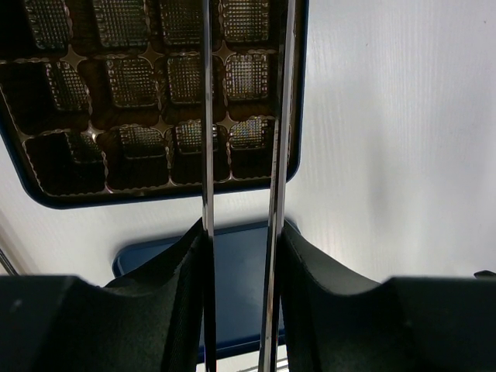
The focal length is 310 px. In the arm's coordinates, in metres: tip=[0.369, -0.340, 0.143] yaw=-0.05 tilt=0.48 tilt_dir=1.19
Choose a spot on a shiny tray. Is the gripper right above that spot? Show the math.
Shiny tray: pixel (101, 75)
Where the gripper would land: (224, 168)
Gap right in the image ≈ -0.080 m
Gap up in the image ≈ 0.063 m
Image right, in the arm's axes = (cos(yaw), sin(yaw)) = (cos(-0.05), sin(-0.05)) = (0.999, -0.050)
Image up, in the arm's axes = (-sin(yaw), cos(yaw)) = (0.050, 0.999)
Move = gap right * image right + gap up * image up = -0.080 * (0.999, -0.050) + 0.063 * (0.050, 0.999) = (-0.077, 0.067) m
Goal = tip + move = (0.369, -0.340) + (-0.077, 0.067) = (0.292, -0.273) m
Distance to move = sqrt((-0.077)^2 + 0.067^2) = 0.102 m
Lined up (within 0.02 m)? 0.102 >= 0.02, so no
